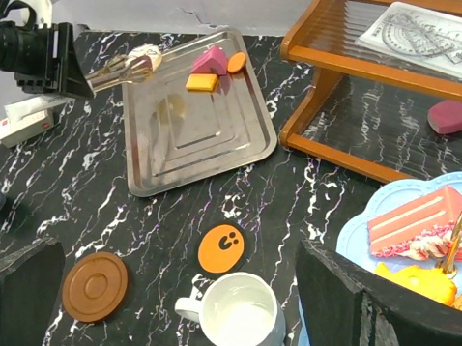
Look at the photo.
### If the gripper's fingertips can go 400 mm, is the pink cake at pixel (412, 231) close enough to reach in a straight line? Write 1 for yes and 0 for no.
1

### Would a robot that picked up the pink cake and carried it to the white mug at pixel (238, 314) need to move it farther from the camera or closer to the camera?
farther

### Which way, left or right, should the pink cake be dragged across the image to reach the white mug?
left

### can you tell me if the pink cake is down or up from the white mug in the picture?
up

